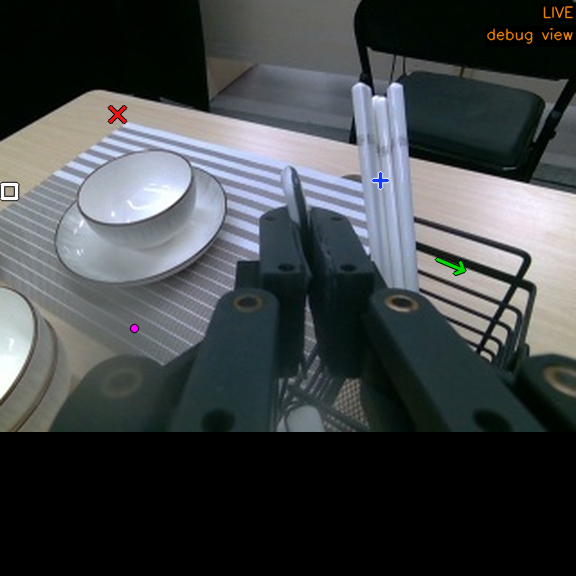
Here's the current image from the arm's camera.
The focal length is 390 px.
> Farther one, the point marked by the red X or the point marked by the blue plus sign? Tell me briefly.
Farther: the point marked by the red X
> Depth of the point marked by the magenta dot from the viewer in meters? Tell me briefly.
Looks like 0.344m.
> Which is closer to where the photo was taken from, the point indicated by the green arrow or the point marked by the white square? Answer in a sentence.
It's the point indicated by the green arrow.
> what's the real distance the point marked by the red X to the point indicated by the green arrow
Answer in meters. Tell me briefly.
0.567m
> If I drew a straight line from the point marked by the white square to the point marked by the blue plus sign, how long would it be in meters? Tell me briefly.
approx 0.509m
